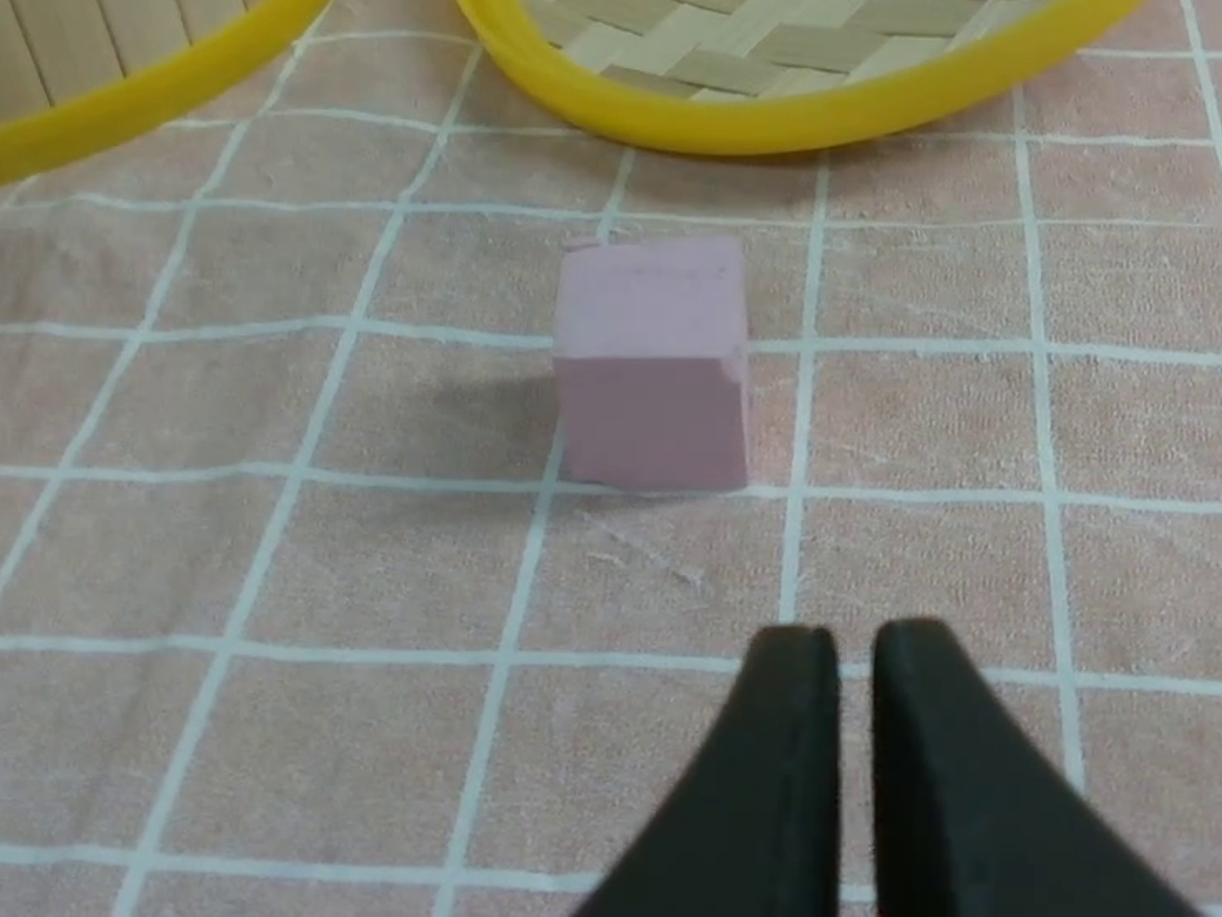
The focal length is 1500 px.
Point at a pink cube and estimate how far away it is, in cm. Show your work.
Pixel: (648, 296)
Edge pixels: (651, 241), (651, 490)
Size in pixels = 490 - 241 = 249 px
Physical size ≈ 4.8 cm
Distance = focal length * physical size / size in pixels = 1500 * 4.8 / 249 = 28.9 cm
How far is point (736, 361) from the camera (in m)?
0.27
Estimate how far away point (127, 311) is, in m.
0.33
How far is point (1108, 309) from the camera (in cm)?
32.3
